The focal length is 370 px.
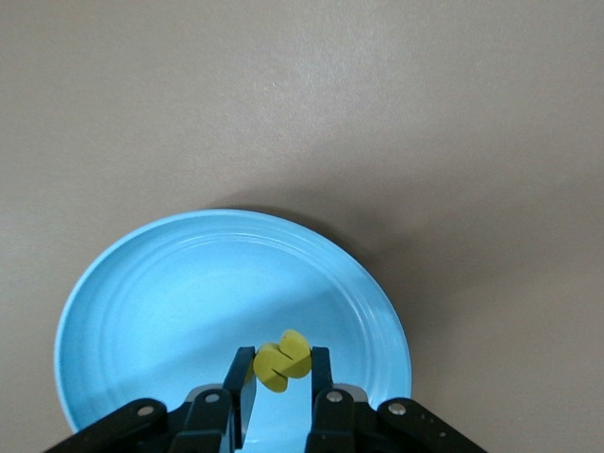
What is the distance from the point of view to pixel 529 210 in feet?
0.658

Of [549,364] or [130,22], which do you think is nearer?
[130,22]

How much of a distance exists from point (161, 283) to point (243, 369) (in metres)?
0.092

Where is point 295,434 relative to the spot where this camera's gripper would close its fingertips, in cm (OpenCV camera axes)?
(0.5, 6.4, 6.1)

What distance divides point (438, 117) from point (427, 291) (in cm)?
9.7

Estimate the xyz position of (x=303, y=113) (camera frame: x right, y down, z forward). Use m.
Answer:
(-0.001, -0.062, 0.194)

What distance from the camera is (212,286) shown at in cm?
20.9

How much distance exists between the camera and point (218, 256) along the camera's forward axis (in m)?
0.203

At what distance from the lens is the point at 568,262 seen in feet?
0.676

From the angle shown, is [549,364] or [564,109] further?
[549,364]

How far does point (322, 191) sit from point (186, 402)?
0.124m

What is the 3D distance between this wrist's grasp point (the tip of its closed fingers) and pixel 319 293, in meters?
0.052

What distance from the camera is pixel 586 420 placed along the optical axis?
0.744 ft

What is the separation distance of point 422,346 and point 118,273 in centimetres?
18.2

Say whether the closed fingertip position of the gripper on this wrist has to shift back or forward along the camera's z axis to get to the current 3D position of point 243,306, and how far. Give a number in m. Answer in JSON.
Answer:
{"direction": "forward", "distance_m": 0.046}

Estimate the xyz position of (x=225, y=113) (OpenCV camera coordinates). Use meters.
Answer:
(-0.043, -0.063, 0.196)

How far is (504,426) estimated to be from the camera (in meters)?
0.230

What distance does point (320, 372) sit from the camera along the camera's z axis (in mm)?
137

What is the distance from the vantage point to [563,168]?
0.640 feet

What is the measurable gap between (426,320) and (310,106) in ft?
0.459

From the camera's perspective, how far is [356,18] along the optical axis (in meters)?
0.184

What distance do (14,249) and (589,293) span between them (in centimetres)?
33.9

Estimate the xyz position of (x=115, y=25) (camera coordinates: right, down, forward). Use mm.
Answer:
(-99, -107, 189)

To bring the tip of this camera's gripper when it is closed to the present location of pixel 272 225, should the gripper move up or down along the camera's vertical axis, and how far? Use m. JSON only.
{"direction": "up", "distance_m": 0.065}
